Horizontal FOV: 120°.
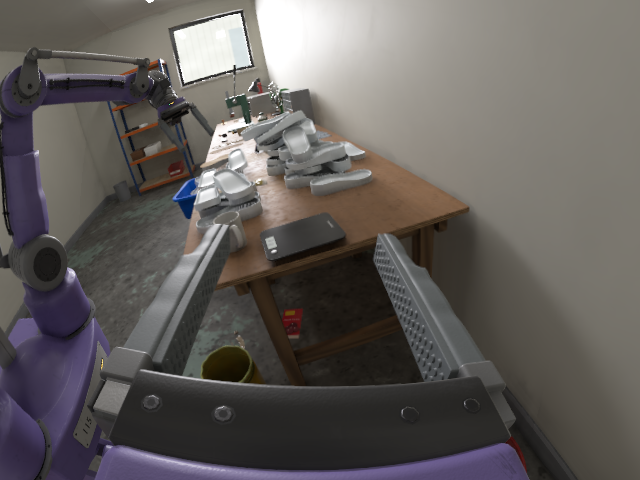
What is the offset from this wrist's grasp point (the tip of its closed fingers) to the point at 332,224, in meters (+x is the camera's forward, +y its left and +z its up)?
(0.700, -0.044, 0.046)

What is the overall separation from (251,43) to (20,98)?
441.7cm

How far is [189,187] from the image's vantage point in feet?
8.421

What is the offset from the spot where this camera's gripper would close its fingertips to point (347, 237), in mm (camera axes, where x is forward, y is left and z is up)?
(662, -84, 8)

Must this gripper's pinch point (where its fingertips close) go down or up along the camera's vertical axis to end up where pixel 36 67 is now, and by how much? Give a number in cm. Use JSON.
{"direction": "up", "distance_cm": 31.4}

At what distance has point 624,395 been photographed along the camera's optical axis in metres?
0.384

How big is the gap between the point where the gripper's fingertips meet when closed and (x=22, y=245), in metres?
0.608

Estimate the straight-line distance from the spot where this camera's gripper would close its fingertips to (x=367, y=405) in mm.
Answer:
118

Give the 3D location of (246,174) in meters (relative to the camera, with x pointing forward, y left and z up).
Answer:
(1.488, 0.369, 0.329)

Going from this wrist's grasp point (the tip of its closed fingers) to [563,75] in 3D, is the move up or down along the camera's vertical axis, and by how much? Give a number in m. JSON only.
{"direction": "up", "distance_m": 0.331}

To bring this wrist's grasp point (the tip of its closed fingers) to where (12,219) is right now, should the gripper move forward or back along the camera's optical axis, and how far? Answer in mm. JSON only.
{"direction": "forward", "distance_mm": 202}

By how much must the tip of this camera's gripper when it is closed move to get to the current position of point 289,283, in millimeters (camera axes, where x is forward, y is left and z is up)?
(1592, 168, -250)

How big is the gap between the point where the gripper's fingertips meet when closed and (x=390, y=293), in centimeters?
5.6

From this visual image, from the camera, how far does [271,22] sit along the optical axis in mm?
2838

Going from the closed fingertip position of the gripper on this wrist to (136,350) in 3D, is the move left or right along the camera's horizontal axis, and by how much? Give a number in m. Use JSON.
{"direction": "left", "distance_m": 0.041}

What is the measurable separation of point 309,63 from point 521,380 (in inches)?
90.90

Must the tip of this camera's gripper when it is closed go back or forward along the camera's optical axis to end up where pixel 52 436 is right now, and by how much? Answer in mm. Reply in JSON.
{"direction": "forward", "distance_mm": 117}

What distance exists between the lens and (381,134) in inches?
53.05

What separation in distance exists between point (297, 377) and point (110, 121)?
184.56 inches

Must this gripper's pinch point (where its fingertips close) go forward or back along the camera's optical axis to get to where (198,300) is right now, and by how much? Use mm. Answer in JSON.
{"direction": "back", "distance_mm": 61}
